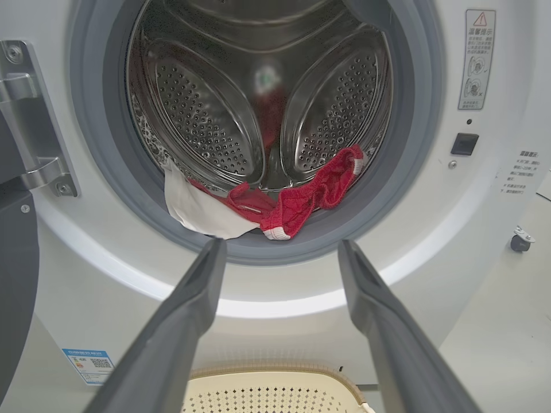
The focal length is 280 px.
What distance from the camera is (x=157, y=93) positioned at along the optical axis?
0.600m

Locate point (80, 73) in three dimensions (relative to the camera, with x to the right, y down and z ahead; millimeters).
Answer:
(-162, -112, 238)

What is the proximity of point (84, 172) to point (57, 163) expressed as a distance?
0.075ft

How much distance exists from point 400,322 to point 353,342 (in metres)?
0.395

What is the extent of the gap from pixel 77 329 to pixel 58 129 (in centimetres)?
27.5

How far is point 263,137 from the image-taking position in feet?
2.113

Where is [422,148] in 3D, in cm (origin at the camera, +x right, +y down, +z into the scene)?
(14.5, -5.7, 27.1)

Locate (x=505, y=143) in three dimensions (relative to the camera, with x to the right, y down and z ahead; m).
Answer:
(0.222, -0.062, 0.258)

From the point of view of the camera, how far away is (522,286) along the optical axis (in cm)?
78.0

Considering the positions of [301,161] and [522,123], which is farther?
[301,161]

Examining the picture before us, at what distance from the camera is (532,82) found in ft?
0.746

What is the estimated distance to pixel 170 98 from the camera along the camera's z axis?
60.8cm

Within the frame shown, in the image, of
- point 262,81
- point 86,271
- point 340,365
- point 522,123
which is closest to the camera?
point 522,123

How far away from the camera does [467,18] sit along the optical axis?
8.66 inches

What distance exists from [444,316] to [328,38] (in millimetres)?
516

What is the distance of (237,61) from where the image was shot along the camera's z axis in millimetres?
561

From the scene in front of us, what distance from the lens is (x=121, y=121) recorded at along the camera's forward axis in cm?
29.5

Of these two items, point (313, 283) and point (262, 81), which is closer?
point (313, 283)

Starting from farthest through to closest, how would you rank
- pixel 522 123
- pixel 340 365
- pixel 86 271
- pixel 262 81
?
1. pixel 262 81
2. pixel 340 365
3. pixel 86 271
4. pixel 522 123

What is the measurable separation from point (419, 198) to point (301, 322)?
8.72 inches

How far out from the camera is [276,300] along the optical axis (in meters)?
0.375

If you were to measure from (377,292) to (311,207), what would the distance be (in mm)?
289

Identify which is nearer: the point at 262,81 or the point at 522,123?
the point at 522,123
